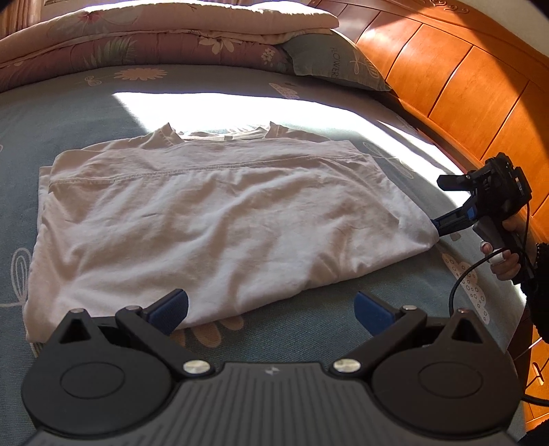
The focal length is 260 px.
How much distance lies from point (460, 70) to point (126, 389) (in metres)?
1.075

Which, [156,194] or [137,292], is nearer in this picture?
[137,292]

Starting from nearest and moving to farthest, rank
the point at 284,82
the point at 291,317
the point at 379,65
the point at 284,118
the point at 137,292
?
1. the point at 137,292
2. the point at 291,317
3. the point at 284,118
4. the point at 284,82
5. the point at 379,65

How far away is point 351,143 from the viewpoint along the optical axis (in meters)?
0.489

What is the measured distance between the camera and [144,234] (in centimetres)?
20.7

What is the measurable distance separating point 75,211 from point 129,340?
20.3 centimetres

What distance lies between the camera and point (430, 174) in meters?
0.518

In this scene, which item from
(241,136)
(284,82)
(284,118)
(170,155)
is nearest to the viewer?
(170,155)

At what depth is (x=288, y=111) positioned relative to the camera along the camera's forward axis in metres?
0.512

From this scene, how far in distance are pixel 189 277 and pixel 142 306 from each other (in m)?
0.046

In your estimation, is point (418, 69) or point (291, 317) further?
point (418, 69)

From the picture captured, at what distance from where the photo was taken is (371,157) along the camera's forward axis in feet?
1.453

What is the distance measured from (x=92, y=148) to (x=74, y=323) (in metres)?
0.303

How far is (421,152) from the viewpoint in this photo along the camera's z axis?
620 millimetres

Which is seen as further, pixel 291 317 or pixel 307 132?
pixel 307 132

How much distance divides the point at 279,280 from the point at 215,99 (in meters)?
0.423

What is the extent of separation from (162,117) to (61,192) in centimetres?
23.0

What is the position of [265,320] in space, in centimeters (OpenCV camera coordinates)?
(-0.6, 7.1, 19.7)

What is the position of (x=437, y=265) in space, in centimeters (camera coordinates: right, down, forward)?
(23.2, 4.8, 30.4)

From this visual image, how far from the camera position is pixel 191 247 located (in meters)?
0.214

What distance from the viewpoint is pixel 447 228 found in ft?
1.008

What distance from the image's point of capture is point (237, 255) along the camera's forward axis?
0.736ft

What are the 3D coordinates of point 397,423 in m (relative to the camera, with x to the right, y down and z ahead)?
(0.025, 0.038, 0.036)
